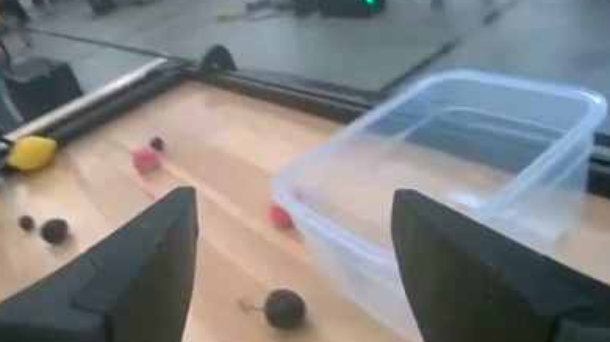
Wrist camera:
Question: My fingers vs the tupperware: how far apart, left to right?
Answer: Around 5.7 in right.

Question: vertical offset of the dark berry from the tool axis in the tool frame?
Answer: 6.0 in down in the tool frame.

